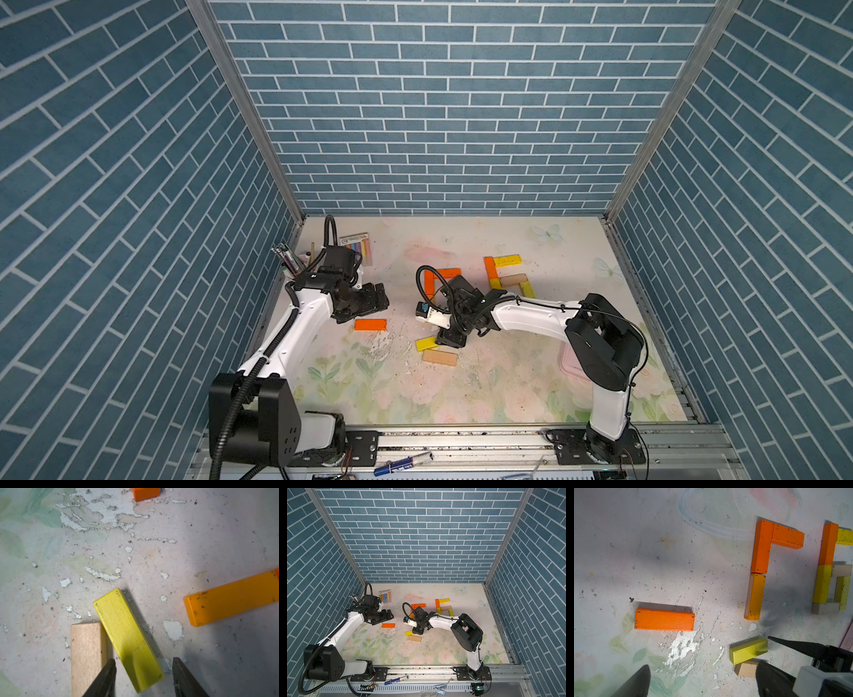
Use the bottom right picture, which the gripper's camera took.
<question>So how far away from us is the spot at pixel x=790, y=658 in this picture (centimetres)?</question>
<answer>32.2 cm.</answer>
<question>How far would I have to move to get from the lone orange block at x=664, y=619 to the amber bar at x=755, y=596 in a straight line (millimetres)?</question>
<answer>175 mm.</answer>
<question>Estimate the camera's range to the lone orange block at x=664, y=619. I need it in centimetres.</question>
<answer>17.4 cm.</answer>
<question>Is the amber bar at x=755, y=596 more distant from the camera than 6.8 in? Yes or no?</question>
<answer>Yes.</answer>
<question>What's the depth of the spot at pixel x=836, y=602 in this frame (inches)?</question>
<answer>13.8 in.</answer>
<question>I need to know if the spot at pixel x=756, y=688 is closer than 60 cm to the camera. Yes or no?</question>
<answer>Yes.</answer>
